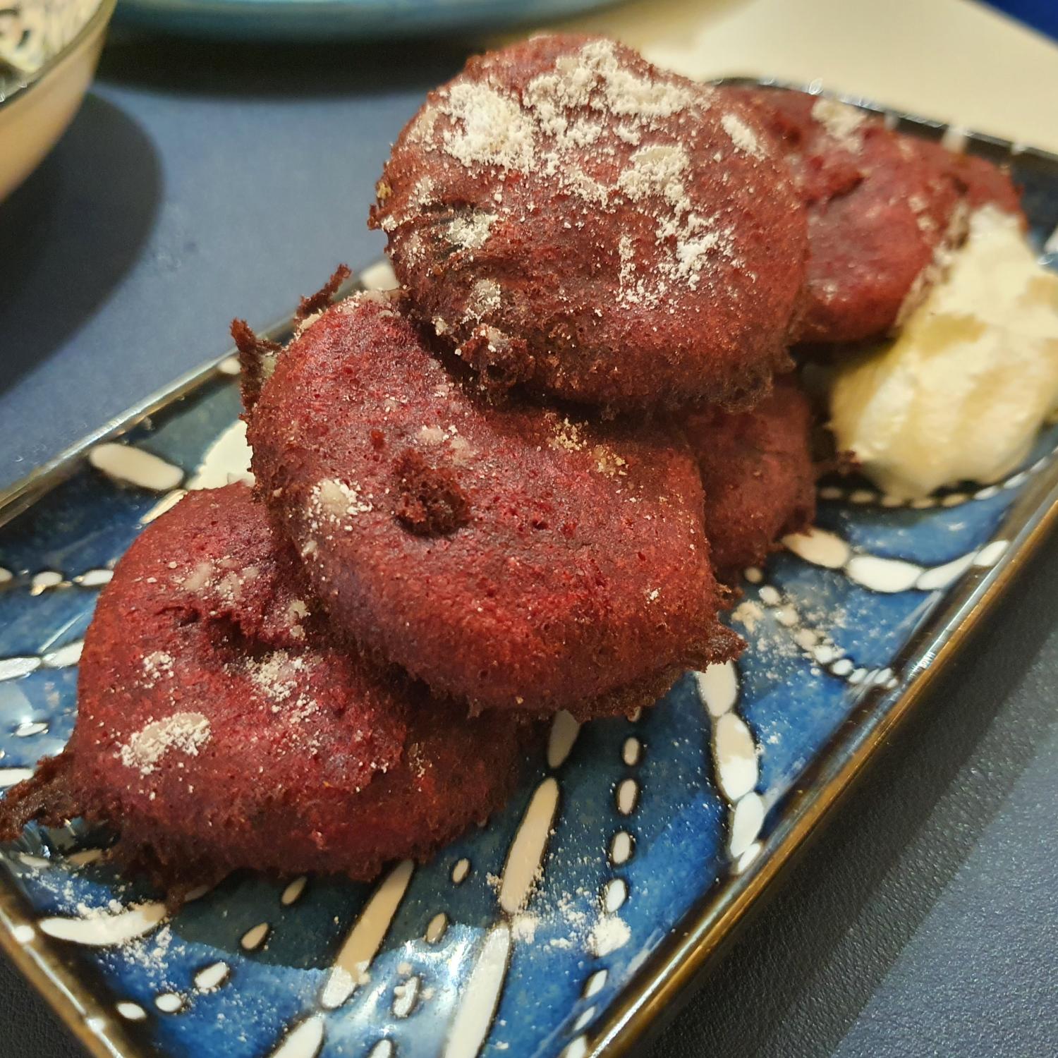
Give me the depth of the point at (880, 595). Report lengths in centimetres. 19.0 cm
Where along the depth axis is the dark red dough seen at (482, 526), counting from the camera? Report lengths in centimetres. 15.3 cm
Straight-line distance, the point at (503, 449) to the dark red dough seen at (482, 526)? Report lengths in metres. 0.011 m
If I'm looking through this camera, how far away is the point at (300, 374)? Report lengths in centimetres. 16.4 cm
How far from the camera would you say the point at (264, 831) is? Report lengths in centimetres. 15.2 cm
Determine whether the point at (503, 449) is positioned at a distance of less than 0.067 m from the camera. No
